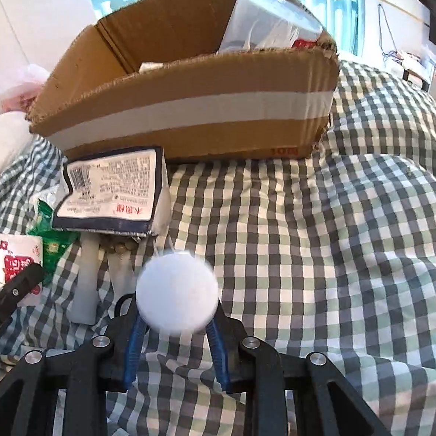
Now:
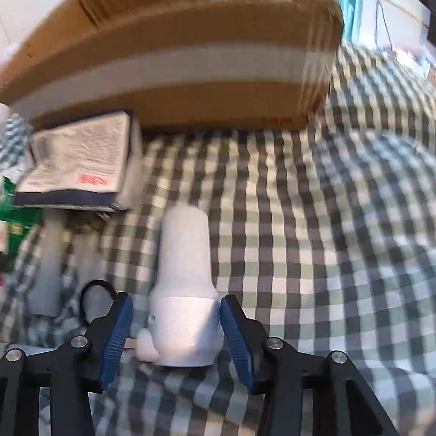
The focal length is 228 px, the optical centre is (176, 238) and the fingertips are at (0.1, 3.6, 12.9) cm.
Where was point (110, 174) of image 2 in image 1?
[142, 204]
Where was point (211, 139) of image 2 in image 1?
[228, 168]
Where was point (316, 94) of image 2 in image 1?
[318, 125]
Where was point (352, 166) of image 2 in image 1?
[351, 189]
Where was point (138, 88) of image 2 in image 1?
[162, 126]
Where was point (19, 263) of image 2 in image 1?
[56, 278]
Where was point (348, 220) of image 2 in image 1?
[344, 239]
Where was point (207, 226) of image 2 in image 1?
[224, 247]
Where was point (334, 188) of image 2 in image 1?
[334, 210]
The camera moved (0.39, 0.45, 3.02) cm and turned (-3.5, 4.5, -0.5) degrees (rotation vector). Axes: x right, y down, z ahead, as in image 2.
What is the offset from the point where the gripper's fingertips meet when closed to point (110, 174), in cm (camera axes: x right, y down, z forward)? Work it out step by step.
In image 1: (142, 204)
Lens distortion: too large to triangulate
Estimated depth ≈ 13.9 cm
Right of the camera ≈ -4.3 cm
Down from the camera ≈ -4.2 cm
From the fingertips = (right, down, depth) − fingertips = (-4.3, -4.2, 13.9) − (0.1, 3.6, 12.9) = (-4.4, -7.8, 1.0) cm
Is that point where the fingertips would close? no
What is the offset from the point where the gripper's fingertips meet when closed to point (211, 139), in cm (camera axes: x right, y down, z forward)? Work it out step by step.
In image 1: (228, 168)
Lens distortion: too large to triangulate
Estimated depth ≈ 19.7 cm
Right of the camera ≈ 3.3 cm
Down from the camera ≈ -9.3 cm
From the fingertips = (right, down, depth) − fingertips = (3.3, -9.3, 19.7) − (0.1, 3.6, 12.9) = (3.2, -12.9, 6.8) cm
Is that point where the fingertips would close? no
